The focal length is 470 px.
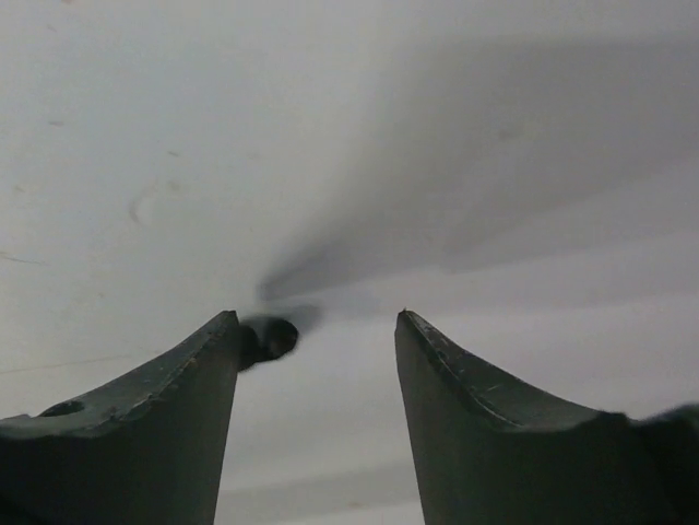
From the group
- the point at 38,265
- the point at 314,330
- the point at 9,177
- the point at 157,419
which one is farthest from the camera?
the point at 314,330

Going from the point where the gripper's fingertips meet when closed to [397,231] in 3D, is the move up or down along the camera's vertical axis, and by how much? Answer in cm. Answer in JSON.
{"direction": "up", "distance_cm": 2.8}

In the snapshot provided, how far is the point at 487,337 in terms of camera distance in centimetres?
20.4

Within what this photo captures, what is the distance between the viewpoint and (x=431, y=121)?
12.4cm

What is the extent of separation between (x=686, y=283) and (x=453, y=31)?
16.3 cm

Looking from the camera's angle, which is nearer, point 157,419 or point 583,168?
point 157,419

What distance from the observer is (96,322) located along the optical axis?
15.2 centimetres

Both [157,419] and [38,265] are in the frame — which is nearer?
[157,419]

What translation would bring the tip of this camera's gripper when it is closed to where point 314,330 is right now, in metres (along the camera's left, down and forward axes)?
(0.003, 0.008, 0.029)

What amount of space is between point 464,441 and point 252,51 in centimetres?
8.9

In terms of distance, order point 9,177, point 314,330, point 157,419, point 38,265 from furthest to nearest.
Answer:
1. point 314,330
2. point 38,265
3. point 9,177
4. point 157,419

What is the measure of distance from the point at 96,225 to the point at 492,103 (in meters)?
0.111

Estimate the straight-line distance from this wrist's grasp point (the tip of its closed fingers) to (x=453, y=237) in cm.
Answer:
5.2

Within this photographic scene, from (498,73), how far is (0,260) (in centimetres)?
14.4

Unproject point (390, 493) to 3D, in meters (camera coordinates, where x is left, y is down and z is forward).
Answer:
(-0.028, 0.159, 0.324)

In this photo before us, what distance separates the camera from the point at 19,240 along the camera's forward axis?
0.123 metres

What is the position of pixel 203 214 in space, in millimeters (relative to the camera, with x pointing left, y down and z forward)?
(41, -13, 130)

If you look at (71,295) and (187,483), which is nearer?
(187,483)

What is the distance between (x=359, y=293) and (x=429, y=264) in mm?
26

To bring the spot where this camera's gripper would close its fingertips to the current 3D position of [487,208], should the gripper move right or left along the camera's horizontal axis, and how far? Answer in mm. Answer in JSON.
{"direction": "right", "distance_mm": 54}

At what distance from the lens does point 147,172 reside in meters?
0.117

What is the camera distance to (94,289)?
0.141 meters

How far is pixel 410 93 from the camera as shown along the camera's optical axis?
11.7 centimetres

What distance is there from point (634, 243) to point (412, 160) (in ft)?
0.330

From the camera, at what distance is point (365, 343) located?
191 millimetres

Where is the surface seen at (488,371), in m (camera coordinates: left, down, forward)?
(-0.028, 0.022, 0.096)

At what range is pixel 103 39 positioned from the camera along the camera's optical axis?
0.308 ft
